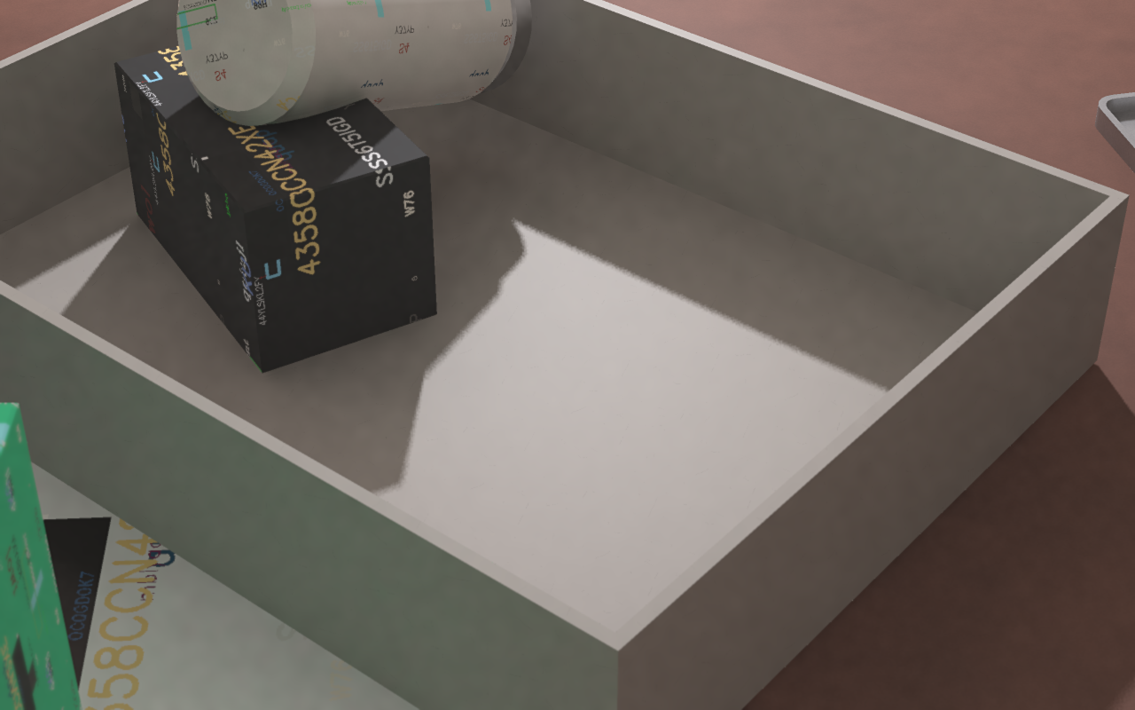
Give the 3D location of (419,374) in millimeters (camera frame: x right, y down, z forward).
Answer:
(-56, 7, 764)

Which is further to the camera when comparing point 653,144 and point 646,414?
point 653,144

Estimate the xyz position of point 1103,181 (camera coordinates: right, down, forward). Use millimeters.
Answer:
(236, -76, 883)

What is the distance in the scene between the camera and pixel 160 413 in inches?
25.51

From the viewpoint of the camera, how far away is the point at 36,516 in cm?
41.7

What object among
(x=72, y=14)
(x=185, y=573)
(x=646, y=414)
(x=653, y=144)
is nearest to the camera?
(x=185, y=573)

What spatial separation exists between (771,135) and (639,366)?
122 millimetres

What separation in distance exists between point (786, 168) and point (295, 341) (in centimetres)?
21.5

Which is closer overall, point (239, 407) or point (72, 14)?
point (239, 407)

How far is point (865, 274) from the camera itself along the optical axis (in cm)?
81.8

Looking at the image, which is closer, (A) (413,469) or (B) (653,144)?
(A) (413,469)

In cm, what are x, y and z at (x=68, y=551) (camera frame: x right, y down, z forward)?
(-17.1, 6.7, 68.9)

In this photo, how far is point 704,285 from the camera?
2.663 feet

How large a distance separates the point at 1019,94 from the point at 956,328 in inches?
7.99

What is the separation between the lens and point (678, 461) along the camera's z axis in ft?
2.37

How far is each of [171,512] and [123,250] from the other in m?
0.19

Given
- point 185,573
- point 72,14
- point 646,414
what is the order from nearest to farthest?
point 185,573 < point 646,414 < point 72,14

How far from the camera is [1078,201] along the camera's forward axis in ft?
2.43

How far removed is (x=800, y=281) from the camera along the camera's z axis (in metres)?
0.81

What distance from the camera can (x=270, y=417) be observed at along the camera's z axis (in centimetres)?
74.3

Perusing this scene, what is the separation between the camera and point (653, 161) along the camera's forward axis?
87.5 centimetres

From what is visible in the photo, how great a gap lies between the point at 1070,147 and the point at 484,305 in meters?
0.29

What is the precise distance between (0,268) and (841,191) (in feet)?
1.13
